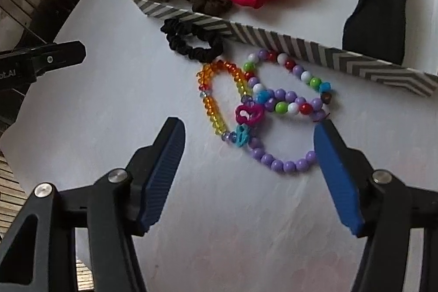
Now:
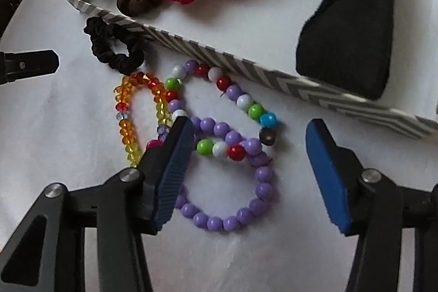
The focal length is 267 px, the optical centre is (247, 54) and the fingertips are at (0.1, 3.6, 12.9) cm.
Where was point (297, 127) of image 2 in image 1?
[344, 93]
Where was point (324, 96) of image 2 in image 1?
[364, 64]
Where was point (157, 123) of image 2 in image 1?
[239, 96]
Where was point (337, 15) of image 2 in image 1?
[367, 15]
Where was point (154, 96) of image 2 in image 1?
[234, 76]
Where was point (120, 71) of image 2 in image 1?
[200, 60]
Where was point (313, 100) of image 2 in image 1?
[355, 71]
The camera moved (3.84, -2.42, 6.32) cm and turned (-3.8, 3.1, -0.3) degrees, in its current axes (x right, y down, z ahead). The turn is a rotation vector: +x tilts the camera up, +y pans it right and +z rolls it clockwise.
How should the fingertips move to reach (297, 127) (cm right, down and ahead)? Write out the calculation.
In image 1: (344, 93)
Lens distortion: small
Corrected for the turn = (344, 93) rotated by (3.8, -3.1, 0.3) degrees = (327, 75)
Disparity in y = 75 - 127 = -52 px
Pixels from centre = 75 - 54 = 21 px
Depth = (focal length · move down - pixels from centre · move ahead) / disparity = (267 · (-2.42) - 21 · 6.32) / (-52) = (-646.14 - 132.72) / (-52) = -778.86 / (-52) = 15.0 cm
Right of the camera ≈ 2.9 cm
Down from the camera ≈ 4.3 cm
Offset = (right, down, depth) - fingertips = (2.9, 4.3, 15.0) - (0.1, 3.6, 12.9) = (2.8, 0.7, 2.1) cm
Would the fingertips close on that exact spot? no
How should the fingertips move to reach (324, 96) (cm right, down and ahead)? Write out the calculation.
In image 1: (364, 64)
Lens distortion: small
Corrected for the turn = (364, 64) rotated by (3.8, -3.1, 0.3) degrees = (347, 47)
Disparity in y = 47 - 96 = -49 px
Pixels from centre = 47 - 54 = -7 px
Depth = (focal length · move down - pixels from centre · move ahead) / disparity = (267 · (-2.42) - (-7) · 6.32) / (-49) = (-646.14 - (-44.24)) / (-49) = -601.9 / (-49) = 12.3 cm
Right of the camera ≈ 3.7 cm
Down from the camera ≈ 2.0 cm
Offset = (right, down, depth) - fingertips = (3.7, 2.0, 12.3) - (0.1, 3.6, 12.9) = (3.6, -1.6, -0.6) cm
Would the fingertips close on that exact spot? maybe
